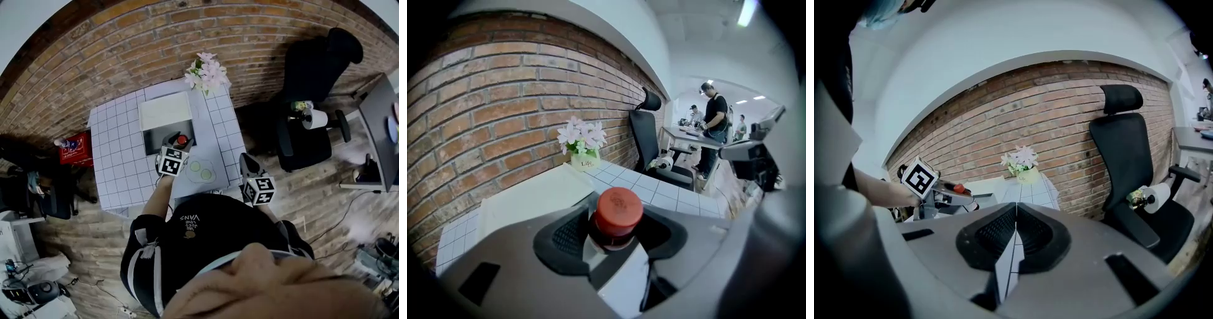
Depth-wise, how much farther is the surface at <645, 164> than the surface at <537, 201>? A rough figure will do. Answer: approx. 61 cm
Depth-wise, how much farther is the surface at <654, 90> than the surface at <646, 144>? A rough figure will do. Answer: approx. 37 cm
Depth-wise, how much farther is the surface at <684, 152> than the surface at <654, 191>? A rough figure will do. Answer: approx. 59 cm
Depth reading at the surface at <657, 205>? A rough figure will do. Answer: approx. 21 cm
Say how far the surface at <645, 164> is from the surface at <654, 191>. A rough figure will do. Answer: approx. 53 cm
Report the point-to-point distance between the surface at <657, 205> and the surface at <654, 90>. A rough figure will do. Answer: approx. 161 cm
How far apart, point to point, are the surface at <646, 144> and the surface at <537, 201>? A rough figure will do. Answer: approx. 81 cm
